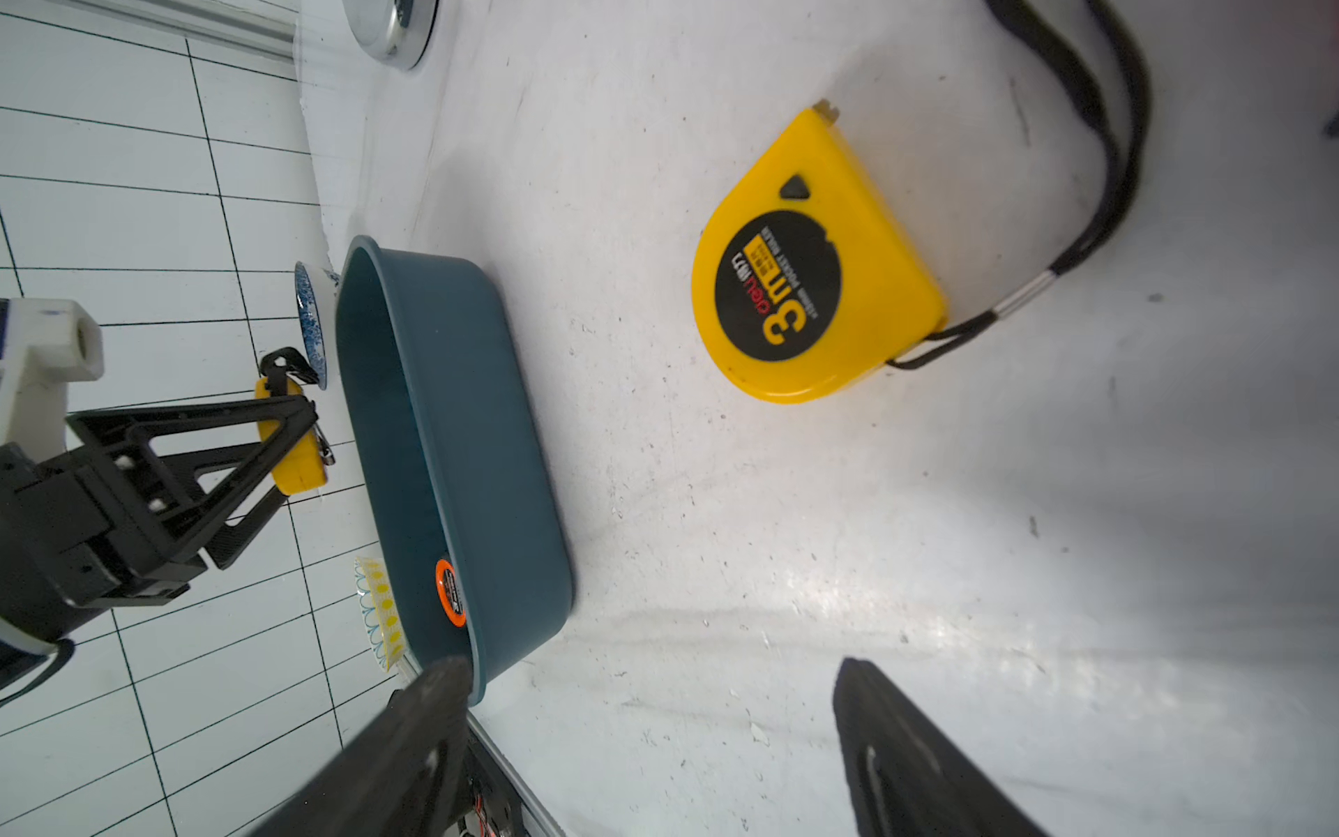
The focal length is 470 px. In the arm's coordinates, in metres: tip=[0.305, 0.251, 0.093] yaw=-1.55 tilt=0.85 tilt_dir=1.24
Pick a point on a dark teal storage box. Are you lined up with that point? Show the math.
Dark teal storage box: at (429, 373)
Spot straight below the gripper: (836, 557)
Offset right in the picture ≈ -0.178 m
Offset up in the picture ≈ 0.043 m
Picture right, in the arm's axes = (cos(yaw), sin(yaw)) = (cos(-1.55), sin(-1.55)) = (0.021, -1.000)
Picture up, in the arm's axes = (-sin(yaw), cos(yaw)) = (1.000, 0.021)
Move = offset right * picture right + offset up * picture up = -0.178 * (0.021, -1.000) + 0.043 * (1.000, 0.021) = (0.039, 0.179) m
Target = tip + move = (0.305, 0.251) + (0.039, 0.179) = (0.344, 0.430) m
Length of the move = sqrt(0.039^2 + 0.179^2) = 0.183 m
Lined up (within 0.02 m)? 0.183 >= 0.02, so no
